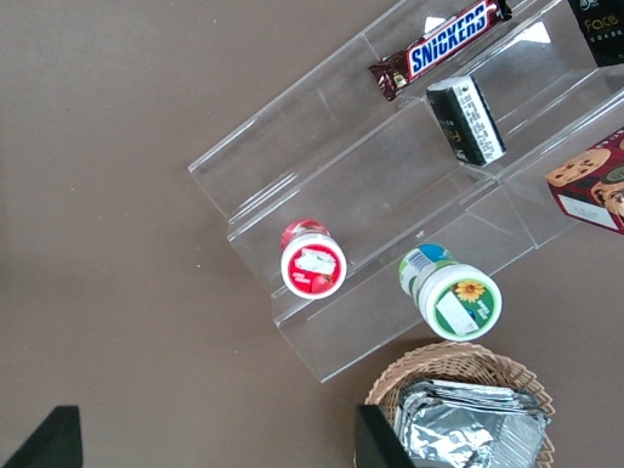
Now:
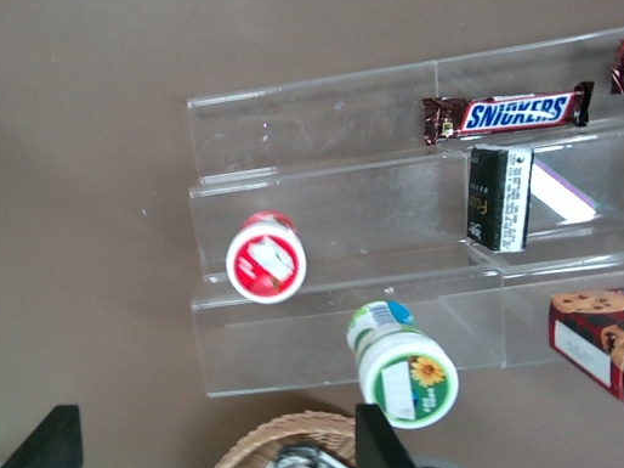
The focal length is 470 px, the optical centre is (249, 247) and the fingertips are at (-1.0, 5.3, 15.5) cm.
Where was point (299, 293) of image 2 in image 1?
[349, 275]
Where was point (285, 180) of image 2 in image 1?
[294, 192]
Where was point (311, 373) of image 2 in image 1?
[390, 328]
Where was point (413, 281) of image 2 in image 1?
[433, 219]
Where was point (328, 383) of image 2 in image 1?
[407, 328]
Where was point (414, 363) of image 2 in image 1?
[457, 289]
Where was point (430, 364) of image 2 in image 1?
[469, 284]
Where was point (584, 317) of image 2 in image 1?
[576, 185]
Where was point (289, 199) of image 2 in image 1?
[305, 204]
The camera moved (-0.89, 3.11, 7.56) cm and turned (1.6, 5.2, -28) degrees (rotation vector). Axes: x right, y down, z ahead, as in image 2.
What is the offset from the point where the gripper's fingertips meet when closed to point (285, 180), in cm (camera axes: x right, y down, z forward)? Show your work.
In image 1: (294, 192)
Lens distortion: small
With the camera's turn undone = (294, 192) rotated by (-1.6, -5.2, 28) degrees = (270, 222)
Shift in y = 222 - 180 = 42 px
Pixels from centre = 222 - 247 = -25 px
Depth = (focal length * move down - pixels from centre * move ahead) / shift = (470 * 3.11 - (-25) * 7.56) / 42 = (1461.7 - (-189)) / 42 = 1650.7 / 42 = 39.3 cm
Right of the camera = (x - centre x) * depth / focal length = (285 - 249) * 39.3 / 470 = 3.0 cm
Down from the camera = (y - centre y) * depth / focal length = (180 - 247) * 39.3 / 470 = -5.6 cm
From the fingertips = (right, down, depth) - fingertips = (3.0, -5.6, 39.3) - (-1.0, 5.3, 15.5) = (4.0, -10.9, 23.8) cm
If I closed now, would that point be between the fingertips? no
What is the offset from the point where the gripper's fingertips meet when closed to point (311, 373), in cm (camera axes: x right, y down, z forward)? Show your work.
In image 1: (390, 328)
Lens distortion: small
With the camera's turn undone = (390, 328) rotated by (-1.6, -5.2, 28) degrees = (291, 386)
Shift in x = 291 - 311 = -20 px
Pixels from centre = 291 - 249 = 42 px
Depth = (focal length * move right - pixels from centre * move ahead) / shift = (470 * (-0.89) - 42 * 7.56) / (-20) = (-418.3 - 317.52) / (-20) = -735.82 / (-20) = 36.8 cm
Right of the camera = (x - centre x) * depth / focal length = (311 - 249) * 36.8 / 470 = 4.9 cm
Down from the camera = (y - centre y) * depth / focal length = (373 - 247) * 36.8 / 470 = 9.9 cm
From the fingertips = (right, down, depth) - fingertips = (4.9, 9.9, 36.8) - (-1.0, 5.3, 15.5) = (5.9, 4.6, 21.3) cm
If I closed now, would that point be between the fingertips? no
